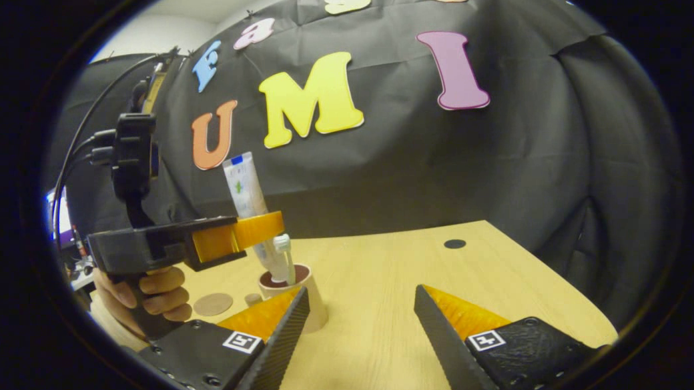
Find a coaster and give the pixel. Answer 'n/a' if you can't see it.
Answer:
(213, 303)
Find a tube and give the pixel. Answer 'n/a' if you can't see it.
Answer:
(247, 195)
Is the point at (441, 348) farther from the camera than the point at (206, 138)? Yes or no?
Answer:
no
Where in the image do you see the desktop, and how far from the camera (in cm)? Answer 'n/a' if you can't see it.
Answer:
(388, 285), 34.2 centimetres
